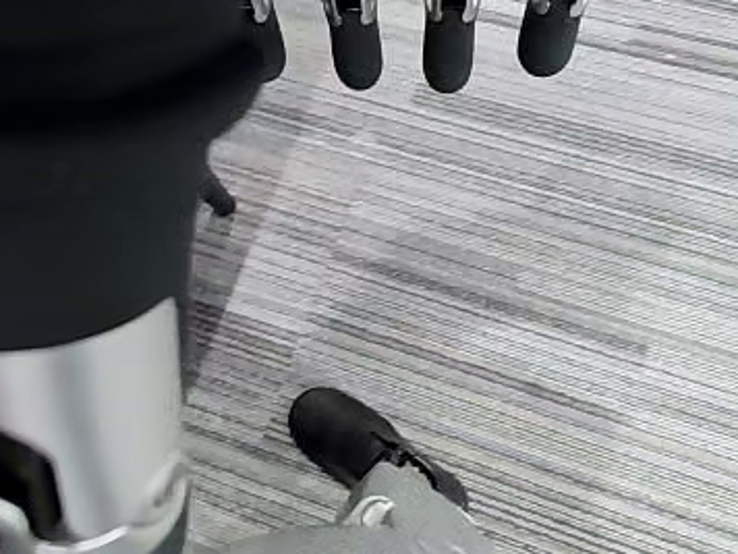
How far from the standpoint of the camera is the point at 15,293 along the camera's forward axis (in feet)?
0.215

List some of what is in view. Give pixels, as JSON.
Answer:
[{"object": "grey striped floor", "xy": [658, 322]}]

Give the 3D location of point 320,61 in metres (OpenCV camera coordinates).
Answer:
(-0.055, -0.244, 0.721)

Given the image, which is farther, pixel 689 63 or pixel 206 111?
pixel 689 63

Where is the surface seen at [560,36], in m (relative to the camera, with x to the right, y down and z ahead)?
(0.049, -0.062, 0.161)

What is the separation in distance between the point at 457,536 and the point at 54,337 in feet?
1.259

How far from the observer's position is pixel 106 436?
0.084 meters

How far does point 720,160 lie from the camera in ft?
2.110

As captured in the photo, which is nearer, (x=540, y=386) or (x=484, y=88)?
(x=540, y=386)

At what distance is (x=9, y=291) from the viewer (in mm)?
65

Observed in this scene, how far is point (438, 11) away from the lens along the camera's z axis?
17.5 cm

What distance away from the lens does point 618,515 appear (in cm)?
57.4

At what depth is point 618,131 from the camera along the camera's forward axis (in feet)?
2.173

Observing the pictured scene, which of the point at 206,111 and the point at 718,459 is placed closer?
the point at 206,111

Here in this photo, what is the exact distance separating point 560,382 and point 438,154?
0.854 feet

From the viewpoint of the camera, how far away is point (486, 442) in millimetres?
601

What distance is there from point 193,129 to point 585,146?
657mm

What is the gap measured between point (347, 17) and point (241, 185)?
1.802 feet
